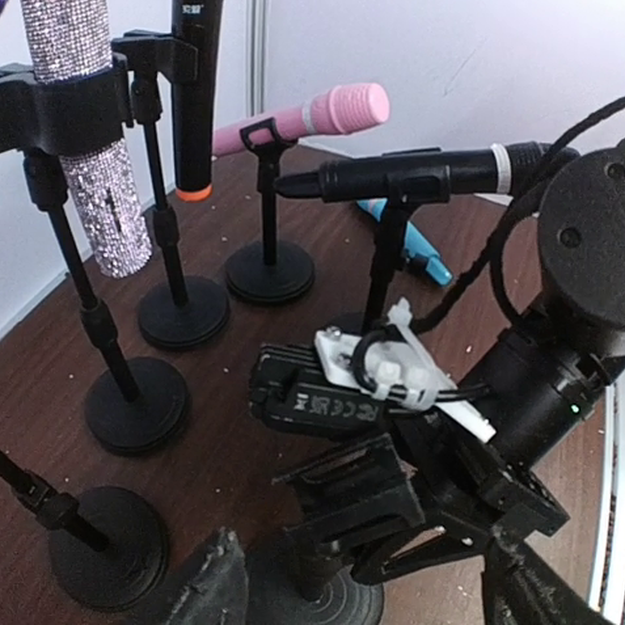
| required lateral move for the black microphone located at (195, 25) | left |
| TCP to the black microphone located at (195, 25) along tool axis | 236 millimetres |
